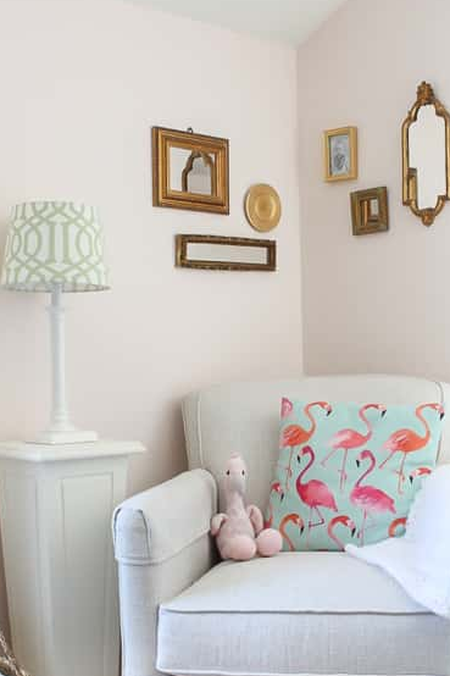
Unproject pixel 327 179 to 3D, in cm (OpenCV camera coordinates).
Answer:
(33, -51, 332)

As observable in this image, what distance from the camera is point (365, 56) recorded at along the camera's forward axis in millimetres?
3219

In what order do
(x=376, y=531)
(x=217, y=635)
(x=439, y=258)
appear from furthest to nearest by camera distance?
(x=439, y=258) > (x=376, y=531) > (x=217, y=635)

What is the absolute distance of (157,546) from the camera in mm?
2110

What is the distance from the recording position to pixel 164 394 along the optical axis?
304 centimetres

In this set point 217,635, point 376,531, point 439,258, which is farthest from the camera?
point 439,258

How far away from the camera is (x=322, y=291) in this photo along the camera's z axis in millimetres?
3377

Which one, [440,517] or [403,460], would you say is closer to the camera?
[440,517]

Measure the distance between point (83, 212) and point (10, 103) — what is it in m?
0.46

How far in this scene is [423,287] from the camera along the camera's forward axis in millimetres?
3046

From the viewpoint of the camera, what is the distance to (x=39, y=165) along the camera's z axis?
9.03 ft

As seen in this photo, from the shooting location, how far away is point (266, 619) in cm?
205

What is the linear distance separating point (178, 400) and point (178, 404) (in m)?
0.01

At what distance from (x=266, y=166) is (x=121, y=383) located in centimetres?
92

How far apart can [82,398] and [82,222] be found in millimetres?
594

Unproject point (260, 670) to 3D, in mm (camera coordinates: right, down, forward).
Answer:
(72, 678, 2034)

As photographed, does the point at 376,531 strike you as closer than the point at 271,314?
Yes

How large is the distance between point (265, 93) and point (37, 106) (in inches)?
35.2

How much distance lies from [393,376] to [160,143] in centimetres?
97

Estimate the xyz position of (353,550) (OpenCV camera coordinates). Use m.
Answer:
(0.31, 0.52, 2.43)

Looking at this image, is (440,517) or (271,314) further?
(271,314)

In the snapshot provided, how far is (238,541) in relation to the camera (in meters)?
2.49

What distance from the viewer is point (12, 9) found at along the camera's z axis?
2.73m
